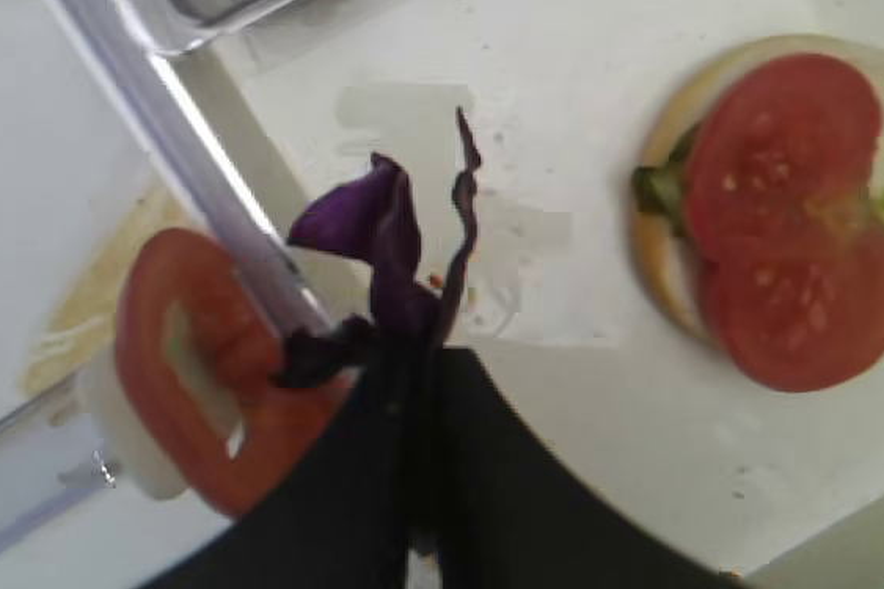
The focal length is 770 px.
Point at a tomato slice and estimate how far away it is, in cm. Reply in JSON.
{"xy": [779, 167], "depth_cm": 19.9}
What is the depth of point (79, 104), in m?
0.223
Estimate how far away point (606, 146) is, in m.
0.224
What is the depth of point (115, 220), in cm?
22.8
